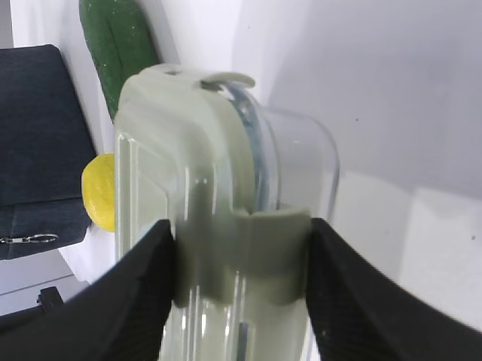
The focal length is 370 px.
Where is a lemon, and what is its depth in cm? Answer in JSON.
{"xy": [98, 176], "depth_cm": 30.2}
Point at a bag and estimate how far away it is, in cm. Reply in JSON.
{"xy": [46, 143], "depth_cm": 38.9}
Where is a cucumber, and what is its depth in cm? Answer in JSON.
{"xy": [116, 29], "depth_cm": 25.0}
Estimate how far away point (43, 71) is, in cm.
43.7
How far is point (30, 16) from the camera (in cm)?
62.4
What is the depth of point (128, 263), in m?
0.09
